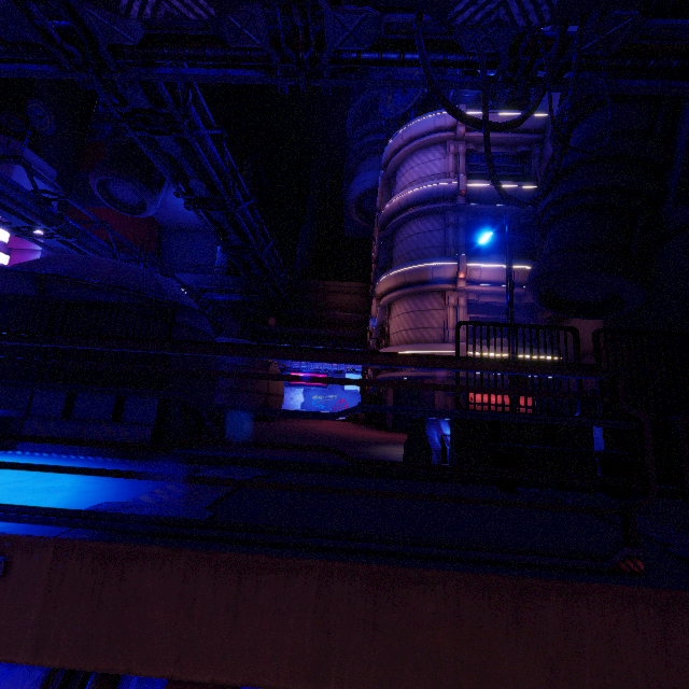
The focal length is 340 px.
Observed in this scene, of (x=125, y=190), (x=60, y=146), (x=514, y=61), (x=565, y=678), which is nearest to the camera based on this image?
(x=565, y=678)

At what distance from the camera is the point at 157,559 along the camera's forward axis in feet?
6.64

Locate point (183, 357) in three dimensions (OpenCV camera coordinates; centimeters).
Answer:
(-484, 40, 1037)

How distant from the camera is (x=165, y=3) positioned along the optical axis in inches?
181

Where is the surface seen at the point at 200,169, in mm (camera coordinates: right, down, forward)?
(-6519, -7935, 15625)

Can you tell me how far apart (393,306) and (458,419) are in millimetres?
14998

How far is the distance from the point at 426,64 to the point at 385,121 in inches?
898

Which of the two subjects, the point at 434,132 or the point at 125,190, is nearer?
the point at 434,132

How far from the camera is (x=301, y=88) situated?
816cm

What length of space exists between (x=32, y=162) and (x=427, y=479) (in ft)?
192

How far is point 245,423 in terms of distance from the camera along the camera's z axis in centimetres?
1744

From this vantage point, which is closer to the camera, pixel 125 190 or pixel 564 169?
pixel 564 169

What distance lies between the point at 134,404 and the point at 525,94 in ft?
164

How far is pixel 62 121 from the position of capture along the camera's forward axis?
49.7 meters

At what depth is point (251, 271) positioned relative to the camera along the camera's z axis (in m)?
27.0

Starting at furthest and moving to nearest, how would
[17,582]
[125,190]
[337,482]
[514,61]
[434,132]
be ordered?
[125,190] → [434,132] → [514,61] → [337,482] → [17,582]

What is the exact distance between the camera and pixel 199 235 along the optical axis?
46.8 m

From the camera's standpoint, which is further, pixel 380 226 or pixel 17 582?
pixel 380 226

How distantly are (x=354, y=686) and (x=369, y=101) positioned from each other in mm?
43276

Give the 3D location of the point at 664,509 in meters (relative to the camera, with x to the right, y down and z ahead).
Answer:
(4.25, 2.19, 4.57)

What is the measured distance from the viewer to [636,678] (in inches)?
72.5

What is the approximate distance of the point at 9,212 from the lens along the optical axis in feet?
49.6

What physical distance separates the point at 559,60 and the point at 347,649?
10396 mm
